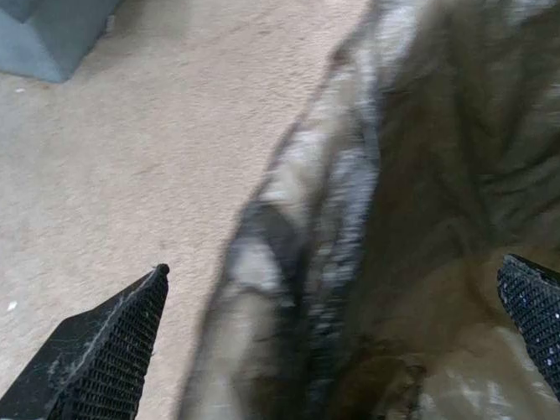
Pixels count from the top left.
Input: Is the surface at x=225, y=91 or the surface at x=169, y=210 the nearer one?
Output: the surface at x=169, y=210
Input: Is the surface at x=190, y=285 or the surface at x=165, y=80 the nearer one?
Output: the surface at x=190, y=285
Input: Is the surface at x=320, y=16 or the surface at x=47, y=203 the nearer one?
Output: the surface at x=47, y=203
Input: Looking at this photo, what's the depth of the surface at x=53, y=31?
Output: ~464 mm
